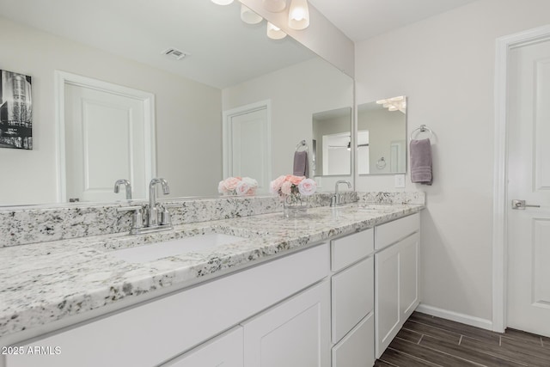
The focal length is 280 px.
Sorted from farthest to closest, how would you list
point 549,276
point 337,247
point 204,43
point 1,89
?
point 549,276 > point 204,43 > point 337,247 > point 1,89

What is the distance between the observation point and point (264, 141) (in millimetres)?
1739

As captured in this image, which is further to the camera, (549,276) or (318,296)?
(549,276)

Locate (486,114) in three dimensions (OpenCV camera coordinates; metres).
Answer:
(1.46, -0.47, 1.92)

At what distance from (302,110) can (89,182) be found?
1467 millimetres

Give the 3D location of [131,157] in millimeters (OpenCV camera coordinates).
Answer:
(-573, -103, 1114)

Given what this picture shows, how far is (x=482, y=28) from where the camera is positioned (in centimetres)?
194

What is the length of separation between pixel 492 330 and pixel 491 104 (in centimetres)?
155

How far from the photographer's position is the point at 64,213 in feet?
3.01

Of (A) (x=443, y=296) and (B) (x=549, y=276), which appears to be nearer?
(B) (x=549, y=276)

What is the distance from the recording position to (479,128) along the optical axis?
76.7 inches

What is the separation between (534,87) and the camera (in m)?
1.84

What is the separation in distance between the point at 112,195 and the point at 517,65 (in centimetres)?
255

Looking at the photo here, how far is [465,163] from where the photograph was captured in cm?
201

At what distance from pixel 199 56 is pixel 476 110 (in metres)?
1.88

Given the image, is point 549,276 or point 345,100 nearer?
point 549,276

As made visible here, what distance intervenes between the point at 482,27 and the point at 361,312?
82.2 inches

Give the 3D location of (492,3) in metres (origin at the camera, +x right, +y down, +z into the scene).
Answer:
(1.49, -1.23, 1.90)

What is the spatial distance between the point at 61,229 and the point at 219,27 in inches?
46.5

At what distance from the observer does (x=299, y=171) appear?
200cm

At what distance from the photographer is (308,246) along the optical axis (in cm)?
103

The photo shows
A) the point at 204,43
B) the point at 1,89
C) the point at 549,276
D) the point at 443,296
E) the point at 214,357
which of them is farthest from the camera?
the point at 443,296

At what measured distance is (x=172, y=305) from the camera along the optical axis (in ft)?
1.93
